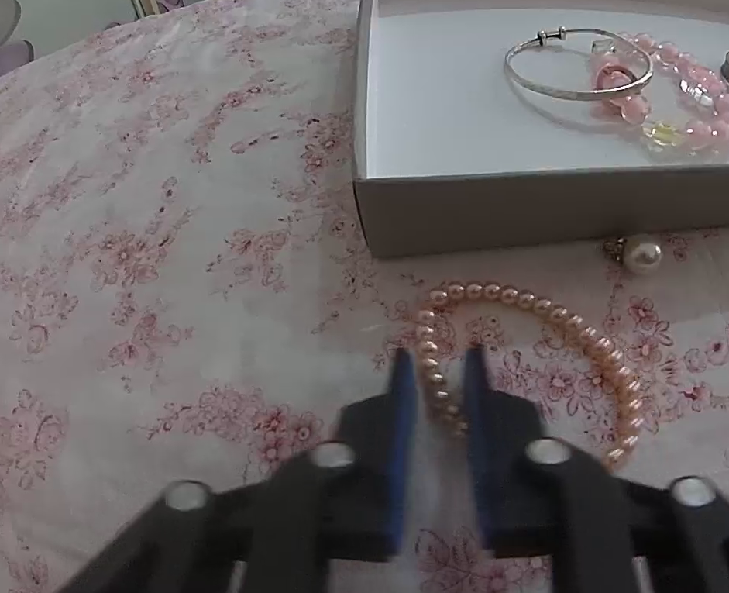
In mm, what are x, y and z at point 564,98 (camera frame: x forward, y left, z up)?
(185, -87, 87)

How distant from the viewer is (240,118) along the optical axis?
0.695 feet

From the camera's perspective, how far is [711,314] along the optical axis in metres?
0.122

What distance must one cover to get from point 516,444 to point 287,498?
40 millimetres

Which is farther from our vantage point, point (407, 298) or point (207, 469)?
point (407, 298)

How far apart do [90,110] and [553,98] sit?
10.69 inches

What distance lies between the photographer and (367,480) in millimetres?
75

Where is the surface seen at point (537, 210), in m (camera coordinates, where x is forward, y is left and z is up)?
(0.131, -0.050, 0.025)

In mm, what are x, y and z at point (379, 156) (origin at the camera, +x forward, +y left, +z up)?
(179, -5, 54)

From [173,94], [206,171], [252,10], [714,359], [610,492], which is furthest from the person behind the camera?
[252,10]

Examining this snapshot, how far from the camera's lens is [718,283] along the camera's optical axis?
128 mm

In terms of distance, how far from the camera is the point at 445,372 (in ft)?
0.429

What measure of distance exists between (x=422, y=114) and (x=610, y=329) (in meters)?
0.119

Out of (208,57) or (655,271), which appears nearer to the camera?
(655,271)

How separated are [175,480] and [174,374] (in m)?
0.034

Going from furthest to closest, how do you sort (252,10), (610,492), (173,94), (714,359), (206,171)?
1. (252,10)
2. (173,94)
3. (206,171)
4. (714,359)
5. (610,492)

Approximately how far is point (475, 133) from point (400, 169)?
1.41 inches

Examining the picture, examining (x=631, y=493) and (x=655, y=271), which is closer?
(x=631, y=493)

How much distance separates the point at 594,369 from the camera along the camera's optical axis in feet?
0.402

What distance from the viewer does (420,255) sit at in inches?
5.98

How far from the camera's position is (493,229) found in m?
0.139

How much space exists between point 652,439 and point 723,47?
255 mm

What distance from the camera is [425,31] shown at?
0.759ft
